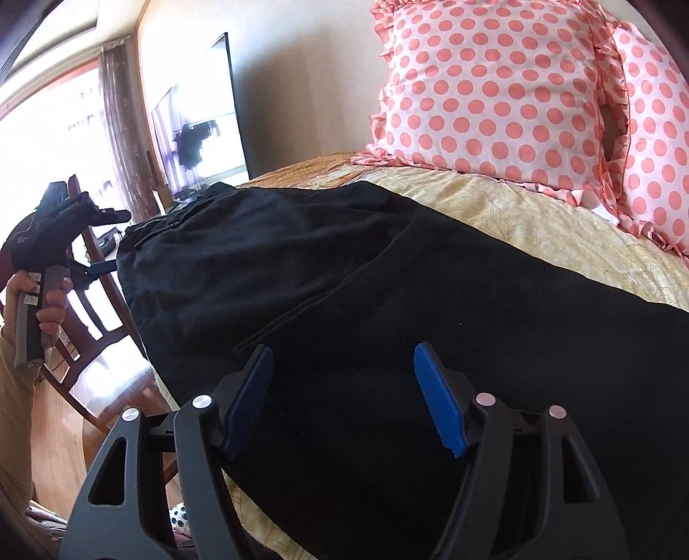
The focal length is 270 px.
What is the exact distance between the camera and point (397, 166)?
1.485ft

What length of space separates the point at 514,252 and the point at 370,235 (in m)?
0.111

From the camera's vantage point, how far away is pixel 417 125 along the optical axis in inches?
15.61

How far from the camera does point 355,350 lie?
0.128 metres

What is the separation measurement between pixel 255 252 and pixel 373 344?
0.424ft

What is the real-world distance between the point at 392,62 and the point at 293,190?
16.84 inches

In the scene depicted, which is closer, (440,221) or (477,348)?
(477,348)

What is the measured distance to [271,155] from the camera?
912 mm

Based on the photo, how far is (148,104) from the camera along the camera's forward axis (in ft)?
5.628

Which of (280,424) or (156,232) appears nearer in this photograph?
(280,424)

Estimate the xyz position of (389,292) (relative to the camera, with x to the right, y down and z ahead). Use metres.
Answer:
(0.027, 0.007, 0.155)

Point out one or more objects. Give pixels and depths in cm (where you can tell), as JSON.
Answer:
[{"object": "wooden chair", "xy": [99, 319]}, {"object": "pants", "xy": [345, 276], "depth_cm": 17.3}]

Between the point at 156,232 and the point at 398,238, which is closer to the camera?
the point at 398,238

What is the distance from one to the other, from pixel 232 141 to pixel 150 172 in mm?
2314

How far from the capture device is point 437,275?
6.31 inches

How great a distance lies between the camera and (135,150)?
6.279ft

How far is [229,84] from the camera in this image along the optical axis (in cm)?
59.9

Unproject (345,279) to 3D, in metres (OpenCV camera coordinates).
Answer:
(0.001, 0.000, 0.168)
